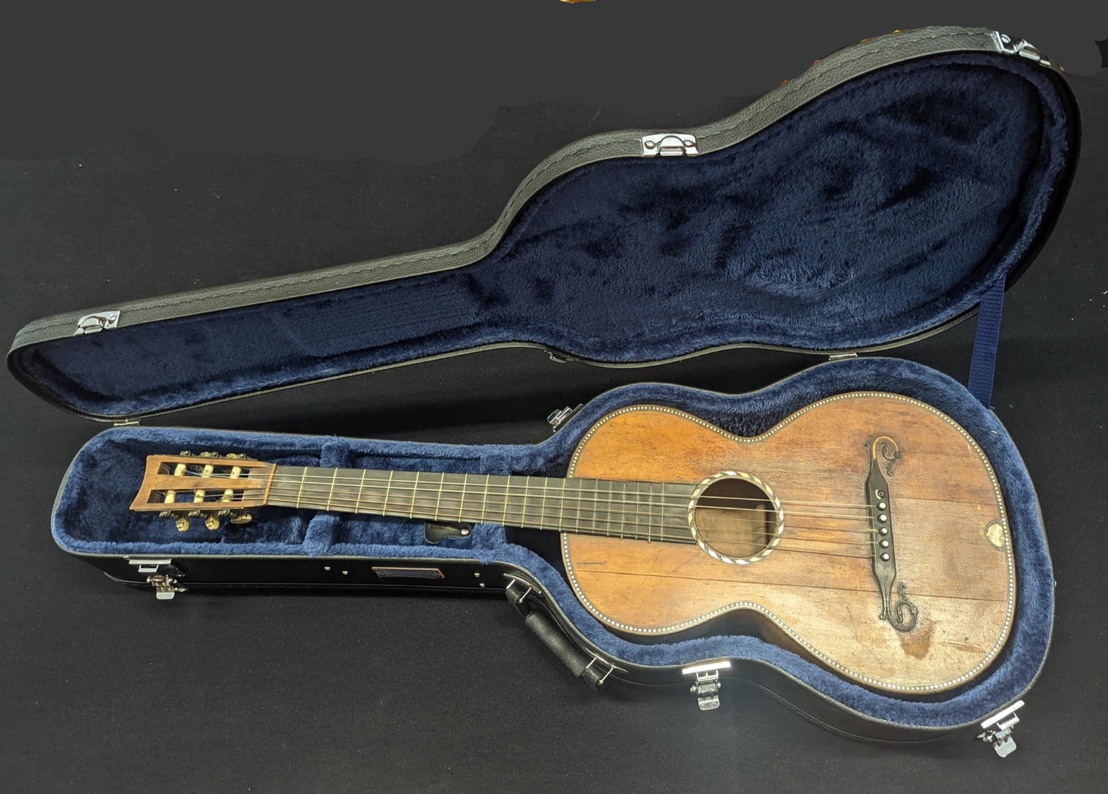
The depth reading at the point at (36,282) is 1.138 meters.
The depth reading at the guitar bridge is 0.808 meters.
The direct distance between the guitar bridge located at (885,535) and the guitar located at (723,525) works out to 0.164 meters.
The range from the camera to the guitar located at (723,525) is 0.867 meters.
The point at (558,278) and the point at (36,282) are 0.801 meters apart.
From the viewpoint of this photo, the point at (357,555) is 0.860 meters away.
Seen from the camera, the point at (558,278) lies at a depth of 0.853 meters.
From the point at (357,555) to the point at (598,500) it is 0.269 meters.
